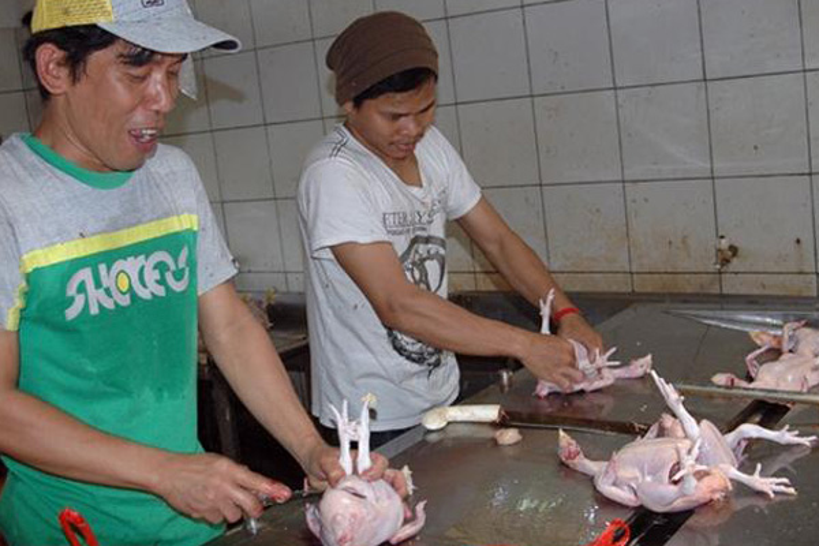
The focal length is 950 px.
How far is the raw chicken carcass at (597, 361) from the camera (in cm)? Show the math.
Edges: (540, 301), (651, 369)
True span ≈ 29.3 cm
Span in pixels = sqrt((651 - 540)^2 + (369 - 301)^2) = 130 px
Distance = focal length * true span / span in pixels = 950 * 29.3 / 130 = 214.1 cm
